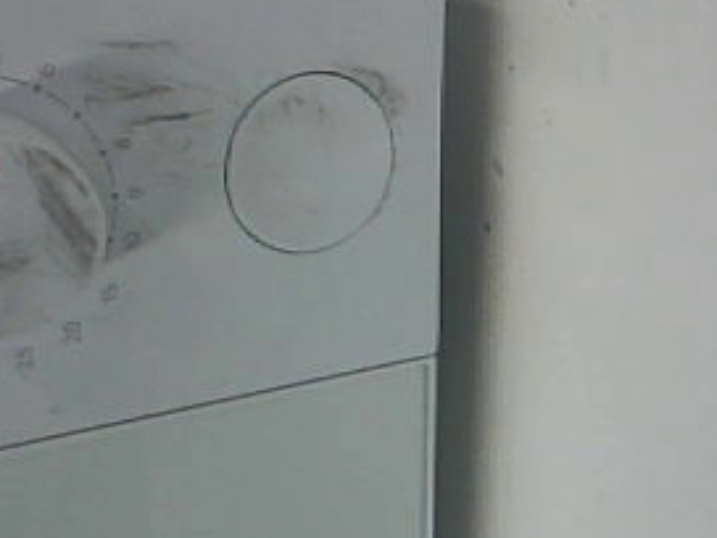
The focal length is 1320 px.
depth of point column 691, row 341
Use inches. 9.1 inches
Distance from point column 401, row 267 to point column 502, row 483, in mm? 62 millimetres
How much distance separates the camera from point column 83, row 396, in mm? 248 millimetres
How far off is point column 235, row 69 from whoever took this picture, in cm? 24.0 centimetres
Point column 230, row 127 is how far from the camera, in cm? 24.3 centimetres
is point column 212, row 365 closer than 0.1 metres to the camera No
